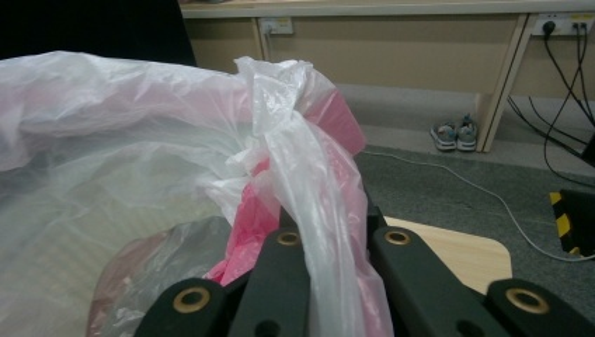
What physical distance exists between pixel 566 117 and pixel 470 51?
857 millimetres

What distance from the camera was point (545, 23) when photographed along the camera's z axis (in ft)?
3.74

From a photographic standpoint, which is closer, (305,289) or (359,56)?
(305,289)

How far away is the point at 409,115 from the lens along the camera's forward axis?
190.1 centimetres

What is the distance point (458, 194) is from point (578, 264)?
0.46m

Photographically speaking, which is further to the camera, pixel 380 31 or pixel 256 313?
pixel 380 31

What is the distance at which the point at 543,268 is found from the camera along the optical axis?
108.0 cm

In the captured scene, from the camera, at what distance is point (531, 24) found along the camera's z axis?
1164mm

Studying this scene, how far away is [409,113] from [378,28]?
2.288 ft

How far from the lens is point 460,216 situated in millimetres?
1280

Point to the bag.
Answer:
(295, 141)

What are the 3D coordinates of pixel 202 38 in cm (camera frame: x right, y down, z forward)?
(-54.1, -74.4, 174.3)

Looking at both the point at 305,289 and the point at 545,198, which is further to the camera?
the point at 545,198

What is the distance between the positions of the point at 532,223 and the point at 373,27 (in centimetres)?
106.5

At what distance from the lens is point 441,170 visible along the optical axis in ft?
4.92

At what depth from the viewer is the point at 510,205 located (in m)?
1.29

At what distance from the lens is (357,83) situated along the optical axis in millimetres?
1588

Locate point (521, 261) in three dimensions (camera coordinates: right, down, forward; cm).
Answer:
(82.0, 34.2, 110.6)
